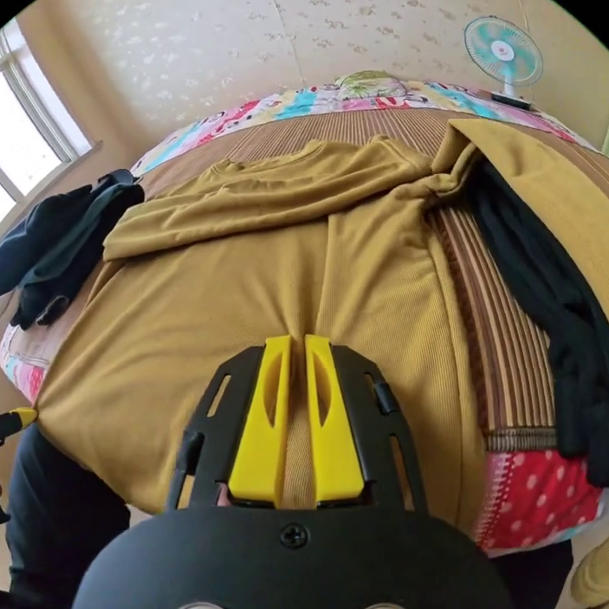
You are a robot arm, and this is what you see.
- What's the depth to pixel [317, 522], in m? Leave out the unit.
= 0.039
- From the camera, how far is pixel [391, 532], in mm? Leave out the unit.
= 36
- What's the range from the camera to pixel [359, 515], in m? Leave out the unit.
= 0.040
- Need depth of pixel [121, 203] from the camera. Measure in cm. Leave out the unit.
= 49.8
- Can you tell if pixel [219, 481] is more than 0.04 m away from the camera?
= yes
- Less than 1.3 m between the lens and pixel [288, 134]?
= yes
